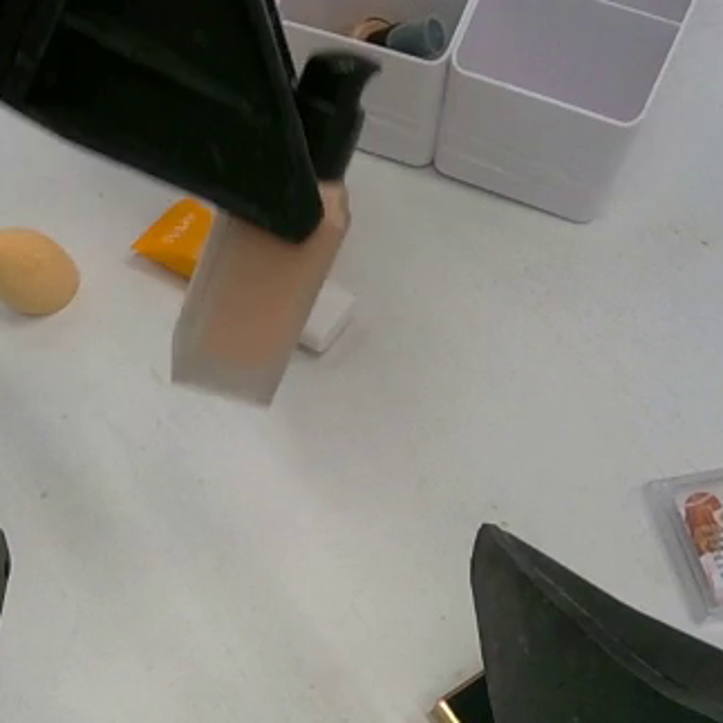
From which side should air be blown at the beige egg-shaped sponge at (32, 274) to move it toward the photo's middle, left or right?

left

If this image were split down the middle into two tiles, which tile would lack the beige egg-shaped sponge, right or left?

right

